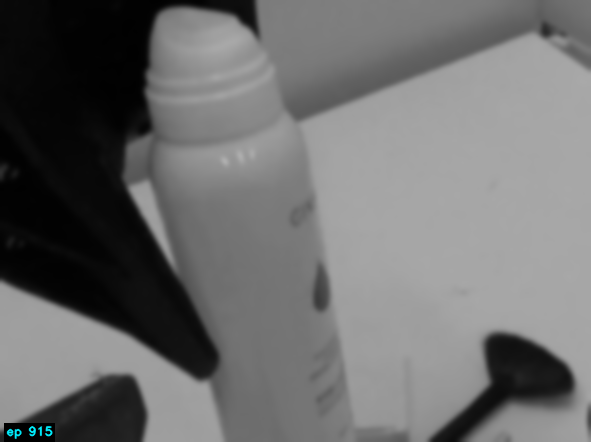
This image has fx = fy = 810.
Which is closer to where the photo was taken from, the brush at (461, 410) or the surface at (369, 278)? the brush at (461, 410)
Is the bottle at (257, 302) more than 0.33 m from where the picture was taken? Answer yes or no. no
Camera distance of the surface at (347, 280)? ~0.660 m
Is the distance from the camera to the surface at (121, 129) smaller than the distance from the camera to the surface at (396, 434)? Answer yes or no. yes
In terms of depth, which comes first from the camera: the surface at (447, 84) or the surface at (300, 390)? the surface at (300, 390)
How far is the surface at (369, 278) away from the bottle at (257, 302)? ~0.442 m
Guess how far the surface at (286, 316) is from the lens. ~0.224 m
